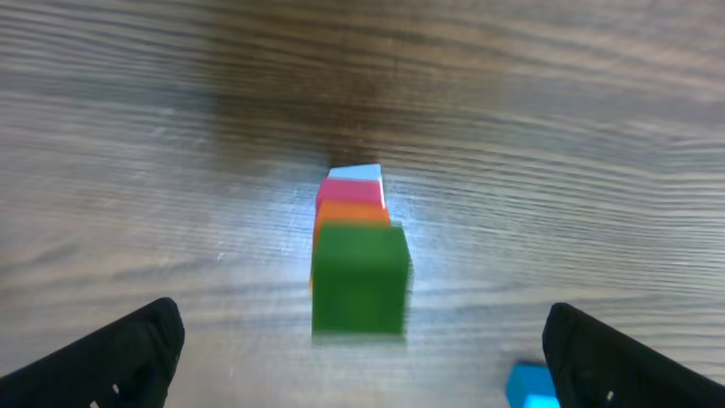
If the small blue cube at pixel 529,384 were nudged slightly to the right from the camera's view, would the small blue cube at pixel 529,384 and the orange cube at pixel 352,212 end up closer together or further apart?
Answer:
further apart
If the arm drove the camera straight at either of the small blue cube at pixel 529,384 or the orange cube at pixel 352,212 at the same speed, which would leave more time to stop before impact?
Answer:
the small blue cube
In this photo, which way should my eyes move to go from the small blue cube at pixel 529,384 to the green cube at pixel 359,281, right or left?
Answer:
left
